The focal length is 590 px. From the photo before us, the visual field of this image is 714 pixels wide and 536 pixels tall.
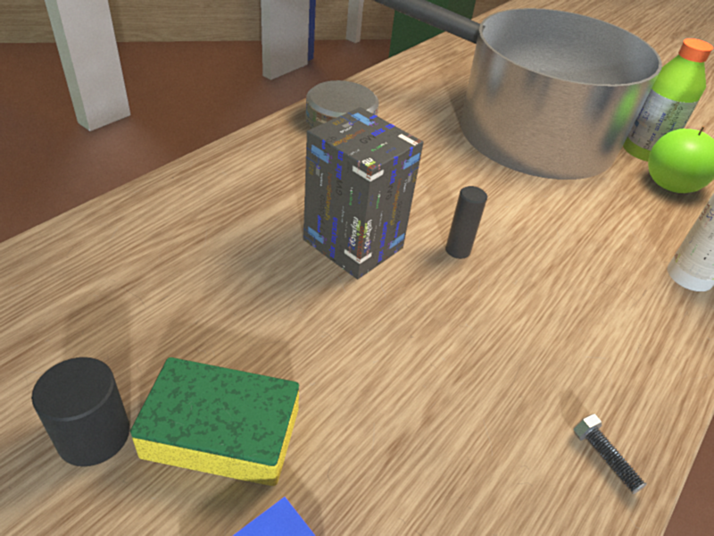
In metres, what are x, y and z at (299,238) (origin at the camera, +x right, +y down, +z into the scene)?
(-0.054, -0.027, 0.548)

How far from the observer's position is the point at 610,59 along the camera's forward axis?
718mm

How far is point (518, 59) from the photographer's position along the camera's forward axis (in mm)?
759

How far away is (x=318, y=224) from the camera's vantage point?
0.518 meters

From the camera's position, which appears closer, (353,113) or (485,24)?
(353,113)

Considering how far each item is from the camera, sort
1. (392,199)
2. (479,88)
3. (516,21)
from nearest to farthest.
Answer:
(392,199)
(479,88)
(516,21)

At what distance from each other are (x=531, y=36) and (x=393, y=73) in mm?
187

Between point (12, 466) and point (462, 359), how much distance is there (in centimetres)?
32.0

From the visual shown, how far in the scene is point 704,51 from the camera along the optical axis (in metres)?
0.621

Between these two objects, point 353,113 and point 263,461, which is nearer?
point 263,461

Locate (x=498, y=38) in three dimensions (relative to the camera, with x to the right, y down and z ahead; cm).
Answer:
(17.5, -28.3, 72.3)

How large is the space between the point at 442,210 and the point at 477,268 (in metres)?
0.087

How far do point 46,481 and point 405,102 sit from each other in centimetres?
58.3

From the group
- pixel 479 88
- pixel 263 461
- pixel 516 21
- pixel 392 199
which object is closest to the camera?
pixel 263 461

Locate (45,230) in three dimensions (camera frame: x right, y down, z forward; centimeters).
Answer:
(-28.0, -3.4, 52.7)

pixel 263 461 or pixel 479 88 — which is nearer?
pixel 263 461

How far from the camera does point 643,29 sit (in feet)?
3.345

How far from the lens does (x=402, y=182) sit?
1.579 ft

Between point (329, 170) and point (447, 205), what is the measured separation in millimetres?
180

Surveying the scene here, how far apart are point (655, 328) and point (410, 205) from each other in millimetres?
237

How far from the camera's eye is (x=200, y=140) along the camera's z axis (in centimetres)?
220.9

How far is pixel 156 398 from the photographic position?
37.6cm

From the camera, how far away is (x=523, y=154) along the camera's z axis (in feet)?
2.125
